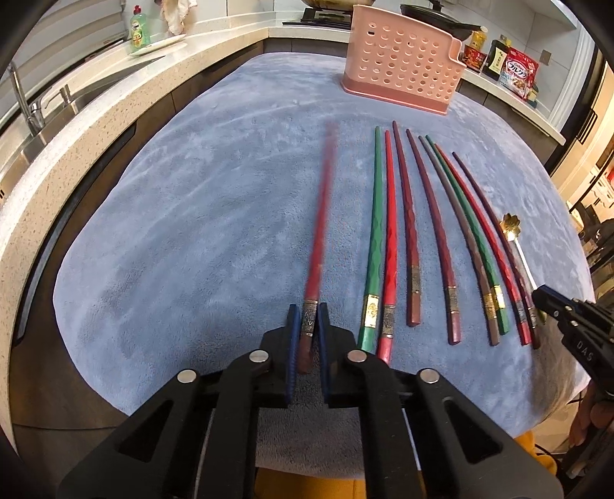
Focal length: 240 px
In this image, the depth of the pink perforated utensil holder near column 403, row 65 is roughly 0.239 metres.
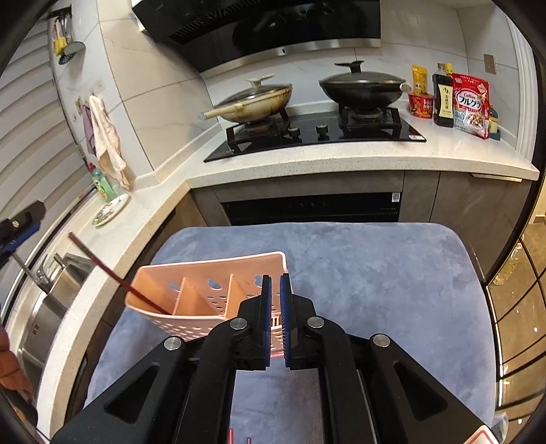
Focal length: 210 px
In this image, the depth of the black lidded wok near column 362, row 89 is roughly 0.498 metres.
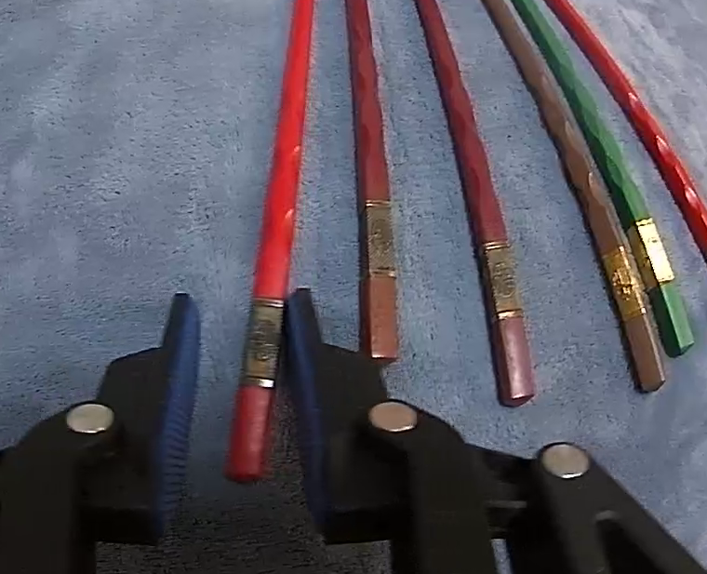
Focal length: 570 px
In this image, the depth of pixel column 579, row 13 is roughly 0.194 metres.
